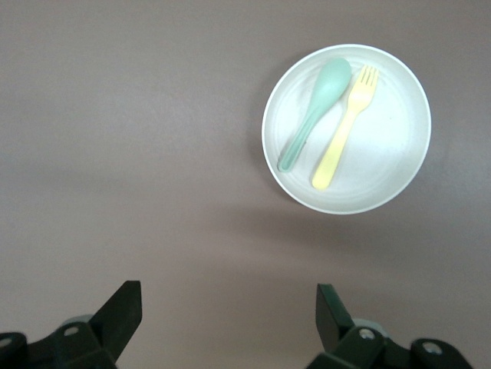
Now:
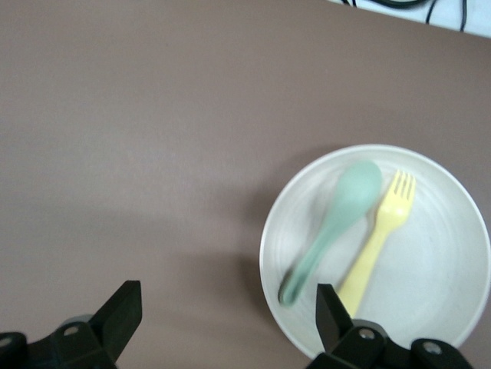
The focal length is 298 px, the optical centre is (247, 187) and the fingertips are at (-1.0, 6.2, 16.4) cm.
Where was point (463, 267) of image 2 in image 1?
[413, 136]
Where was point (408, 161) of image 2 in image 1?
[371, 56]
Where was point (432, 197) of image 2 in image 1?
[391, 84]
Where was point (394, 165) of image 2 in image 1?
[361, 60]
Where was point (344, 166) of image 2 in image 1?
[323, 63]
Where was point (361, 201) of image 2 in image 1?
[336, 90]
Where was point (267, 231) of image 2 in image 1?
[266, 117]
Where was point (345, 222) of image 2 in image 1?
[325, 107]
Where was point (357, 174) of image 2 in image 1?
[332, 68]
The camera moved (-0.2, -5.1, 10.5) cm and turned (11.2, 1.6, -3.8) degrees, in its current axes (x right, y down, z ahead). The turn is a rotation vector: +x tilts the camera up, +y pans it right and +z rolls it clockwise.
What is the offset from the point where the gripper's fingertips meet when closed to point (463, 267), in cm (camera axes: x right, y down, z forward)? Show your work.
In image 1: (413, 136)
Lens distortion: small
Without the rotation = (413, 136) rotated by (-11.2, -1.6, 3.8) degrees = (402, 206)
Parallax in x = 402 - 463 = -61 px
Pixels from centre = 402 - 247 = 155 px
Depth = (focal length · move right - pixels from centre · move ahead) / parallax = (298 · (-0.2) - 155 · 10.5) / (-61) = (-59.6 - 1627.5) / (-61) = -1687.1 / (-61) = 27.7 cm
Right of the camera ≈ 20.3 cm
Down from the camera ≈ 7.5 cm
From the fingertips = (right, down, depth) - fingertips = (20.3, 7.5, 27.7) - (-1.0, 6.2, 16.4) = (21.3, 1.3, 11.3) cm
Is that point where the fingertips would close? no
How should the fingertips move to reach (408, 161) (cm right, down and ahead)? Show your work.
In image 1: (371, 56)
Lens distortion: small
Without the rotation = (371, 56) rotated by (-11.2, -1.6, 3.8) degrees = (360, 129)
Parallax in x = 360 - 408 = -48 px
Pixels from centre = 360 - 247 = 113 px
Depth = (focal length · move right - pixels from centre · move ahead) / parallax = (298 · (-0.2) - 113 · 10.5) / (-48) = (-59.6 - 1186.5) / (-48) = -1246.1 / (-48) = 26.0 cm
Right of the camera = (x - centre x) · depth / focal length = (408 - 247) · 26.0 / 298 = 14.0 cm
Down from the camera = (y - centre y) · depth / focal length = (161 - 187) · 26.0 / 298 = -2.3 cm
From the fingertips = (right, down, depth) - fingertips = (14.0, -2.3, 26.0) - (-1.0, 6.2, 16.4) = (15.0, -8.5, 9.6) cm
Is that point where the fingertips would close? no
